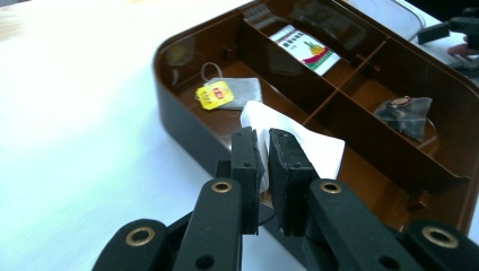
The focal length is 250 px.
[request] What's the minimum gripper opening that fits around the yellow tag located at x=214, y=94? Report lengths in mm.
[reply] 33 millimeters
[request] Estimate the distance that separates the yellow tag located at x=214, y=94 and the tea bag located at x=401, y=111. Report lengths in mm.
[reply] 202 millimeters
